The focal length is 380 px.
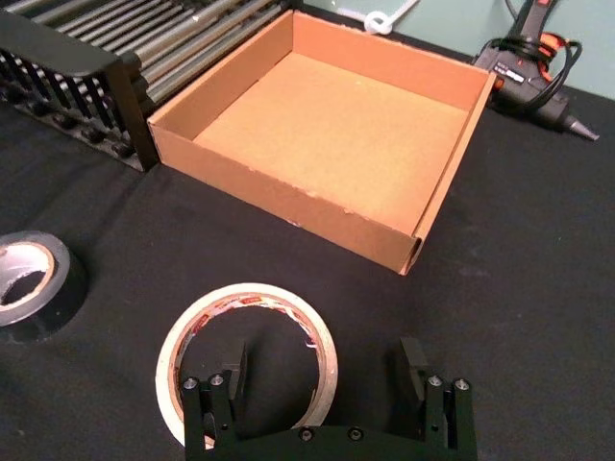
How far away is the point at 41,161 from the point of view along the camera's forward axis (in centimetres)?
28.5

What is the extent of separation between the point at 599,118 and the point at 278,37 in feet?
1.002

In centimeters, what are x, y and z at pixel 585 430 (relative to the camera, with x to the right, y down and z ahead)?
(13.9, 9.9, 19.0)

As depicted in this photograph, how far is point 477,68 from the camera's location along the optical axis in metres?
0.316

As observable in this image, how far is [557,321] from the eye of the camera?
0.737 ft

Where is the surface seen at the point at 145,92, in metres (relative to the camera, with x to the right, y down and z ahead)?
(-0.110, -0.096, 0.251)

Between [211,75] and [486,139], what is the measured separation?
23.2 cm

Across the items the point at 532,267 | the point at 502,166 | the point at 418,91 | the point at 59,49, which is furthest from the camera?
the point at 418,91

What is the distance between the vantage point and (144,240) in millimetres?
246

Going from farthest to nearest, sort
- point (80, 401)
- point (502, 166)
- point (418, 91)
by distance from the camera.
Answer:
point (418, 91) > point (502, 166) > point (80, 401)

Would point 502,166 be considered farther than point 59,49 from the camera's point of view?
Yes

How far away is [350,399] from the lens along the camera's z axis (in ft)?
0.636

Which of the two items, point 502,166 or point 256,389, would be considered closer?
point 256,389

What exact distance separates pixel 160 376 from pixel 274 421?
0.200 feet

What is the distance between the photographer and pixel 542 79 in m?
0.315

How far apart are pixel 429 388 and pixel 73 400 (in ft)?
0.564

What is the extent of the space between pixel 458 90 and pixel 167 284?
289 millimetres

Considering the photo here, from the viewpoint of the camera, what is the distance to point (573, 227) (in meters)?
0.268

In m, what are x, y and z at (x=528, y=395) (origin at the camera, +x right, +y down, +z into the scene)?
(0.116, 0.084, 0.199)

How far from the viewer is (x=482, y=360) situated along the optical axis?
0.208 metres

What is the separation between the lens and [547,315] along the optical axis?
0.226 meters

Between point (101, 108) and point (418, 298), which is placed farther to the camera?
point (101, 108)

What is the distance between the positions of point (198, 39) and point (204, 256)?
0.537ft
